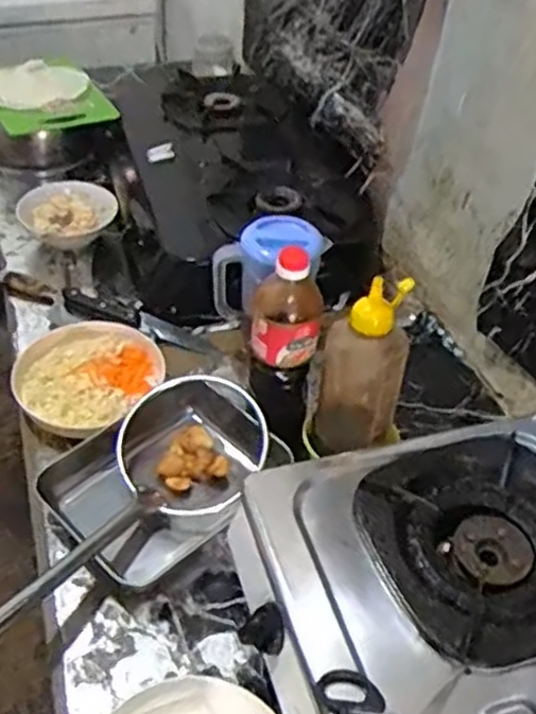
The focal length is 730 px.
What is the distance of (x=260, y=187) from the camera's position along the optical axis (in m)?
1.087

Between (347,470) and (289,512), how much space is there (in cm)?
7.5

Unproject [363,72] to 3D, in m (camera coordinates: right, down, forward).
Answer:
(0.140, -0.419, 1.088)

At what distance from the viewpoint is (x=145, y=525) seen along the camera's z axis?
2.566ft

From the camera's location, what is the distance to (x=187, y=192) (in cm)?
122.6

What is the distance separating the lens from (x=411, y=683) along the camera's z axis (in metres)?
0.581

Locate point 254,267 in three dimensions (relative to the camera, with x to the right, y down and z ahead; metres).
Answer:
(-0.017, -0.107, 0.884)

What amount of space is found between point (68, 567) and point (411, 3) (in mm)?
800

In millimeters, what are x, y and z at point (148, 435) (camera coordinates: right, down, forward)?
(-144, 95, 875)

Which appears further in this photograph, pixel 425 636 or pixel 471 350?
pixel 471 350

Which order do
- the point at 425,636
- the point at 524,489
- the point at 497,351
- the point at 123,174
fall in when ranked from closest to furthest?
the point at 425,636
the point at 524,489
the point at 497,351
the point at 123,174

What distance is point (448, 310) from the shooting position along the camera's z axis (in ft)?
3.473

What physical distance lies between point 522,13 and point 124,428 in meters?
0.629

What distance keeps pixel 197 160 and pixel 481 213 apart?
0.493 metres

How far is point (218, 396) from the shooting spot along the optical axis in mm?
913

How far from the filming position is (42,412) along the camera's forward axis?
88.5 cm

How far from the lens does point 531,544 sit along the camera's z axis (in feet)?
2.244

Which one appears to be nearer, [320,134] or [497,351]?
[497,351]

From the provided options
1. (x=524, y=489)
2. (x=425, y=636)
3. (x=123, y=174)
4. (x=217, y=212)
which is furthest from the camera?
(x=123, y=174)

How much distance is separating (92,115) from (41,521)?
742 millimetres

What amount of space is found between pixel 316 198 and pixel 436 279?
0.680 feet

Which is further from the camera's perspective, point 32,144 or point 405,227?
point 32,144

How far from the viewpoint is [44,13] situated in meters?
1.607
